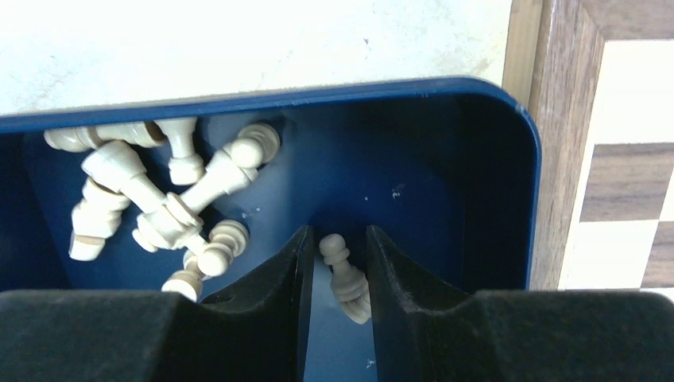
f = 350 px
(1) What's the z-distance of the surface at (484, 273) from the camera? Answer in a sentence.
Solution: The camera sees the surface at (484, 273) at a depth of 0.132 m.
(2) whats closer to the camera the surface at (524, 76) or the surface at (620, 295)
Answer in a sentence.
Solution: When the surface at (524, 76) and the surface at (620, 295) are compared by distance to the camera, the closer is the surface at (620, 295).
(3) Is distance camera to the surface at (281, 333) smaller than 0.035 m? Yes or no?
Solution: no
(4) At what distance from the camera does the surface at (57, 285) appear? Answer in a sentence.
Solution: The range from the camera to the surface at (57, 285) is 0.151 m.
